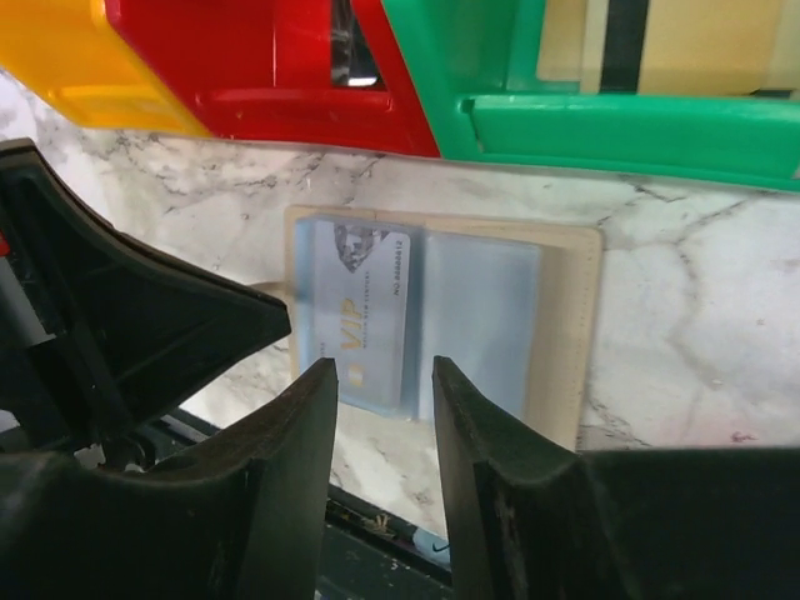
How much farther forward along the gripper's axis is the yellow bin @ <63, 49> than the fingertips?
~19.2 cm
Tell me which way, left or right, the TCP should go for the yellow bin @ <63, 49>.
Left
